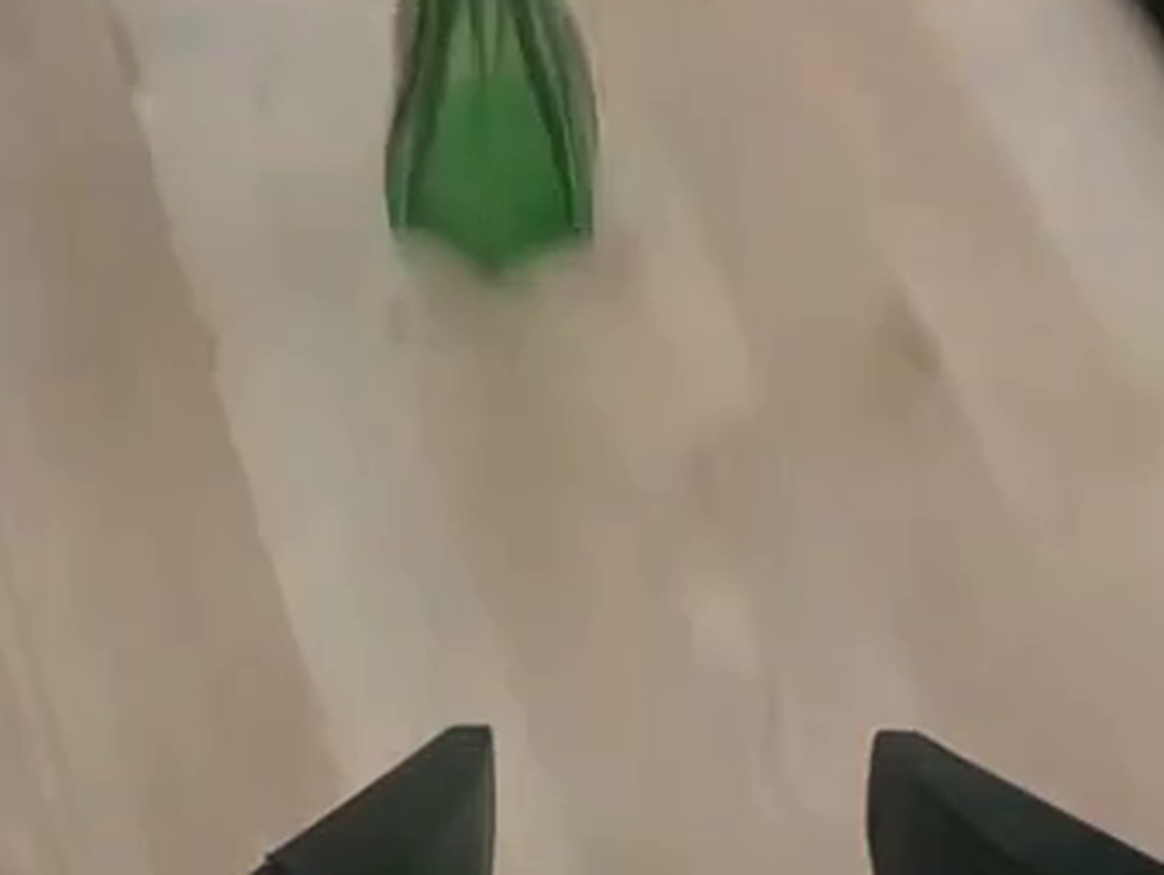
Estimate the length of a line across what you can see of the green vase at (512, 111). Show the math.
Real span ≈ 5.1 cm
Edges: (394, 111), (594, 111)
Span in the image = 594 − 394 = 200 px
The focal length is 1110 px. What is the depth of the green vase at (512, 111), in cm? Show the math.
Depth = focal length × real span ÷ span in the image = 1110 × 5.1 ÷ 200 = 28.3 cm
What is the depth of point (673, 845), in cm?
27.9
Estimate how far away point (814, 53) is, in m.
0.34
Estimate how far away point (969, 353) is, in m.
0.32
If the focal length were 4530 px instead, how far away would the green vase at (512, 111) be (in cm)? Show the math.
Depth = focal length × real span ÷ span in the image = 4530 × 5.1 ÷ 200 = 115.5 cm
